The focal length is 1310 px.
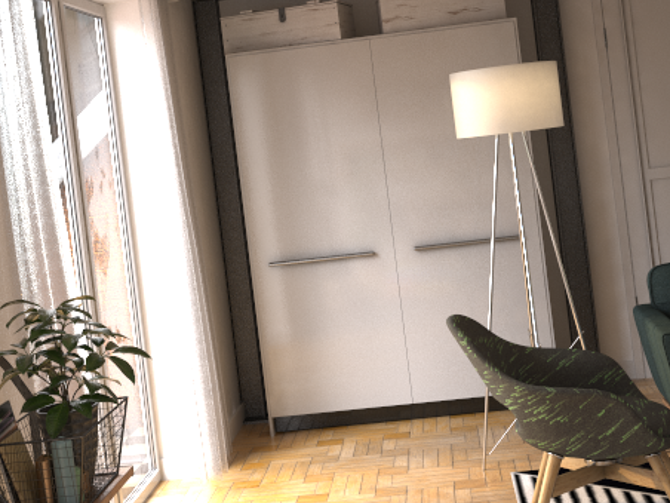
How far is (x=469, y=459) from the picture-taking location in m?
6.00

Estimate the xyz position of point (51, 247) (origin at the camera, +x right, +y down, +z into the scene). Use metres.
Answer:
(-0.84, -0.01, 3.90)

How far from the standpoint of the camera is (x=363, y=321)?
683 centimetres

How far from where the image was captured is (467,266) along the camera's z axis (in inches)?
266

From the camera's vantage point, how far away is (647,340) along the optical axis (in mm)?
5731

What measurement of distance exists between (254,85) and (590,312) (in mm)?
2214

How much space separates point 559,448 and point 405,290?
2452 mm

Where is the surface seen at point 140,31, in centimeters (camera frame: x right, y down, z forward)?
(-91, -103, 608)

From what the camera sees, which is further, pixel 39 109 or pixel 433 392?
pixel 433 392

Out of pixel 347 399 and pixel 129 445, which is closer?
pixel 129 445

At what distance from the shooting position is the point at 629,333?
7307 millimetres

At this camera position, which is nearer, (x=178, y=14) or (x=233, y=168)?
(x=178, y=14)

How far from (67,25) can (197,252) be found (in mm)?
1319

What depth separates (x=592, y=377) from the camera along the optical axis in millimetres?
4893

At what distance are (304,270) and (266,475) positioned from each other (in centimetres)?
117

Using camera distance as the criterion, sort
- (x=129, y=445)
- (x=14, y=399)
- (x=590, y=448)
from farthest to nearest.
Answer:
(x=129, y=445), (x=590, y=448), (x=14, y=399)

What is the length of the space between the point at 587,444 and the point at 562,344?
302cm

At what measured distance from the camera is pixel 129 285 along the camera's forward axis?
6.07 metres

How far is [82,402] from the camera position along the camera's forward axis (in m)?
3.16

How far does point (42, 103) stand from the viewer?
3977mm

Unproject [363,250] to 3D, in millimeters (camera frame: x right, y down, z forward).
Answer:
(148, -10, 6791)

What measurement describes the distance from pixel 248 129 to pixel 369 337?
48.9 inches

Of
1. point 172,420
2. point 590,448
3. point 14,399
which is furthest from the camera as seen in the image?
point 172,420
